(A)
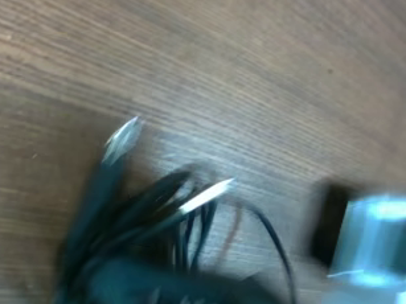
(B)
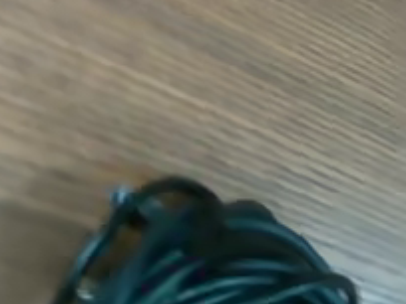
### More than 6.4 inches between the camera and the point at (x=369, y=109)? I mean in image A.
yes

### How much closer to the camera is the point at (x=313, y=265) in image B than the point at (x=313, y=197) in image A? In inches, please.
6.8 inches

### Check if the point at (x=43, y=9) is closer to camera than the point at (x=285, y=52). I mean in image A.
yes

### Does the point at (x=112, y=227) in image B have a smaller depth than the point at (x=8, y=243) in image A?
yes

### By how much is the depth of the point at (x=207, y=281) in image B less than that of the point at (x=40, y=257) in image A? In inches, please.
2.0 inches

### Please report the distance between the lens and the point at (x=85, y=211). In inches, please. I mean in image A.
8.2 inches

